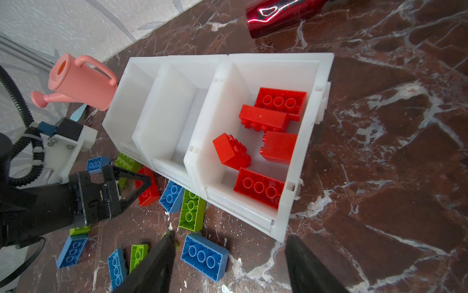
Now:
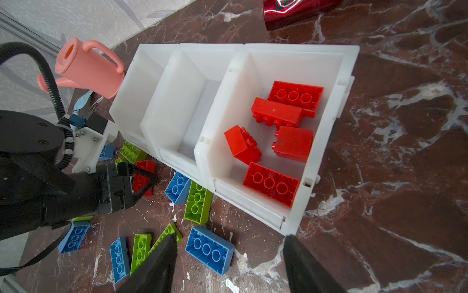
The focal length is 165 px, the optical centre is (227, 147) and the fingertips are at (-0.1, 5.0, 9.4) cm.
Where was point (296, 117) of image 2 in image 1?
[281, 122]
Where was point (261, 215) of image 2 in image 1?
[252, 219]
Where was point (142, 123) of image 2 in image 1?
[134, 134]
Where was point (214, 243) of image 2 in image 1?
[208, 250]
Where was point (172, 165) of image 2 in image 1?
[165, 174]
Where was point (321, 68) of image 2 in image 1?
[301, 74]
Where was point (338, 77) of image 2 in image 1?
[315, 83]
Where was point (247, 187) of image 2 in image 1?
[238, 192]
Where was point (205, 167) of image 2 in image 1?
[195, 175]
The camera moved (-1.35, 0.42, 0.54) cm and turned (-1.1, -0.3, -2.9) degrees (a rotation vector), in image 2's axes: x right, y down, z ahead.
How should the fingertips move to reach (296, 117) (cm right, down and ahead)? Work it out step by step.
In image 1: (281, 122)
Lens distortion: small
With the camera's turn undone = (281, 122) rotated by (1.1, 0.3, 2.9) degrees = (283, 122)
Shift in x = 283 - 296 = -13 px
Pixels from centre = 283 - 227 = 56 px
Depth = (focal length · move right - pixels from centre · move ahead) / shift = (165 · (-1.35) - 56 · 0.54) / (-13) = (-222.75 - 30.24) / (-13) = -252.99 / (-13) = 19.5 cm
Right of the camera ≈ 8.1 cm
Down from the camera ≈ -3.3 cm
Offset = (right, down, depth) - fingertips = (8.1, -3.3, 19.5) - (-0.1, 5.0, 9.4) = (8.2, -8.3, 10.1) cm
Between the fingers? no
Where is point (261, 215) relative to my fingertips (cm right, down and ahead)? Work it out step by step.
In image 1: (252, 219)
Lens distortion: small
With the camera's turn undone = (252, 219) rotated by (1.1, 0.3, 2.9) degrees = (249, 216)
Shift in x = 249 - 261 = -12 px
Pixels from centre = 249 - 227 = 22 px
Depth = (focal length · move right - pixels from centre · move ahead) / shift = (165 · (-1.35) - 22 · 0.54) / (-12) = (-222.75 - 11.88) / (-12) = -234.63 / (-12) = 19.6 cm
Right of the camera ≈ 4.0 cm
Down from the camera ≈ 7.6 cm
Offset = (right, down, depth) - fingertips = (4.0, 7.6, 19.6) - (-0.1, 5.0, 9.4) = (4.1, 2.6, 10.2) cm
Between the fingers? no
